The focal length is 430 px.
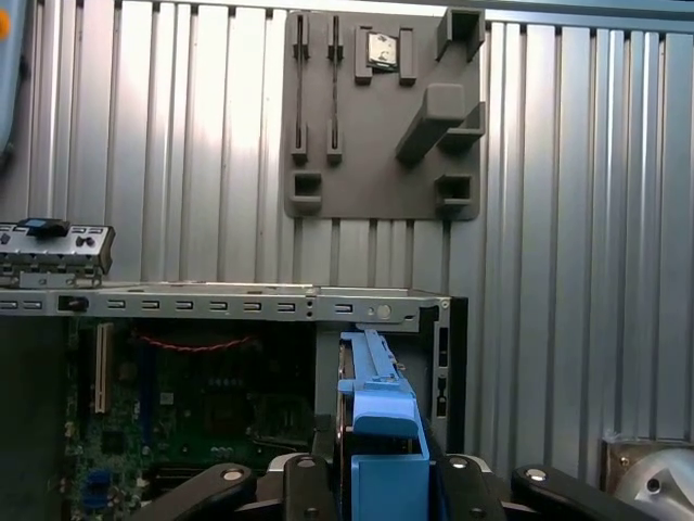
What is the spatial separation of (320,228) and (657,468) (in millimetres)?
434

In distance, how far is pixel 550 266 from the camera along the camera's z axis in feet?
1.531

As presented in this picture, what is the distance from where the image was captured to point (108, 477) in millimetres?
424

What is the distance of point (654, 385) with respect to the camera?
0.470 metres

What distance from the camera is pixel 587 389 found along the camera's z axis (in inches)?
18.36

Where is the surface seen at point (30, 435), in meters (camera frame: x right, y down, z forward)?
(-0.285, 0.153, 0.382)

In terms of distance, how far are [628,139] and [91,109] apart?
58.5 cm

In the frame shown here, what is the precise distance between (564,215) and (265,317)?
1.178 ft

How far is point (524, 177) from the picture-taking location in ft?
1.536

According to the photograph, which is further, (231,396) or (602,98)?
(602,98)

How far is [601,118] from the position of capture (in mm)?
473

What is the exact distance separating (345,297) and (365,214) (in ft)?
0.613

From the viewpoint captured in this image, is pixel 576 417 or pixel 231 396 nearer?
pixel 231 396

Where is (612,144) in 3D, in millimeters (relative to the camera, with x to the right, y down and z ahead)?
(295, -135, 473)

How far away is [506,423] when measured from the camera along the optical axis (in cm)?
46.2

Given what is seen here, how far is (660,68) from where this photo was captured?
1.566 feet

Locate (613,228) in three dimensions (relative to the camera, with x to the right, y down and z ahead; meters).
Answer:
(0.295, -0.042, 0.471)

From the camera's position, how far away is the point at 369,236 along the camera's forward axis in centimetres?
46.2

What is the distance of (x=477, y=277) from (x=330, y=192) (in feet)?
0.599

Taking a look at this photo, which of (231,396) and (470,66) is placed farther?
(470,66)

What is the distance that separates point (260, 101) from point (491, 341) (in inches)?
14.10
